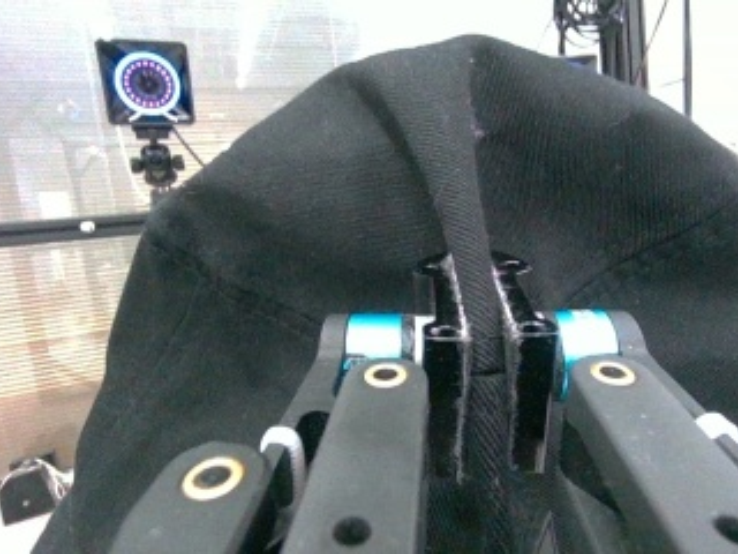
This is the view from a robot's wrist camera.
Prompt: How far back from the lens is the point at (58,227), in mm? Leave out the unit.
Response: 850

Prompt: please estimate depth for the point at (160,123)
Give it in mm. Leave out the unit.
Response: 841

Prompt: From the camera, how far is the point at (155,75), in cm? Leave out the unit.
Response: 81.5

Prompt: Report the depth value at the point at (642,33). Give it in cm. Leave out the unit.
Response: 118.1

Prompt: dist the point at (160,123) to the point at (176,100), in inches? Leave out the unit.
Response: 1.8

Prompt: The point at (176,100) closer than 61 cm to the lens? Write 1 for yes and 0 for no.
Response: 0

